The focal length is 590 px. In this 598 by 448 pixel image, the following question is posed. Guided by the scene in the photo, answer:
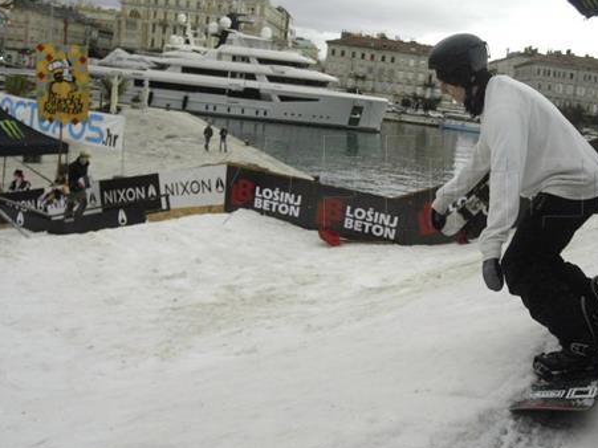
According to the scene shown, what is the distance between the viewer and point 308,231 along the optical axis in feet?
36.7

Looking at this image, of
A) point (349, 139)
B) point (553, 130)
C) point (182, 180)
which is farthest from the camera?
point (349, 139)

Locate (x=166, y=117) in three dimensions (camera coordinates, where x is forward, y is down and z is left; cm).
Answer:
(3915, -695, 838)

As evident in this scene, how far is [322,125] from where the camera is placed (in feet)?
178

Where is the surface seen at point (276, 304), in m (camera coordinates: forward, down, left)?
(6.78, 0.89, 0.23)

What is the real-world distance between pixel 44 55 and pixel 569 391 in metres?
15.8

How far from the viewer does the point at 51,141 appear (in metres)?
16.8

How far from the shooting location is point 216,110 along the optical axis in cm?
5461

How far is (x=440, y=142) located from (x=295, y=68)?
17.6 meters

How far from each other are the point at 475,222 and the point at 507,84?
1.32 m

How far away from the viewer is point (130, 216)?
12.4 m

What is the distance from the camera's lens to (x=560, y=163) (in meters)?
3.10

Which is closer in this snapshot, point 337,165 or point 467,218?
point 467,218

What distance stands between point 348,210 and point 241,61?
162ft

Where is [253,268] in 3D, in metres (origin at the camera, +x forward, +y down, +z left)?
(8.61, 0.61, 0.61)

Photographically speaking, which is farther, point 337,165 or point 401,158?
point 401,158

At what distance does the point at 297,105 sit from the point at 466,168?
167 ft

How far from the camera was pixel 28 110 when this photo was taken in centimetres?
2358

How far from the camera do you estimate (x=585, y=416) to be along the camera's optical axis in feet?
9.06

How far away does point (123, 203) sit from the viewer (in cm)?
1293

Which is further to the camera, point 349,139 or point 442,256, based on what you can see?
point 349,139

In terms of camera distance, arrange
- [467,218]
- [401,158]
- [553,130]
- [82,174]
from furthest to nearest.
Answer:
[401,158] > [82,174] > [467,218] > [553,130]

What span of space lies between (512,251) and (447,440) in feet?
3.52
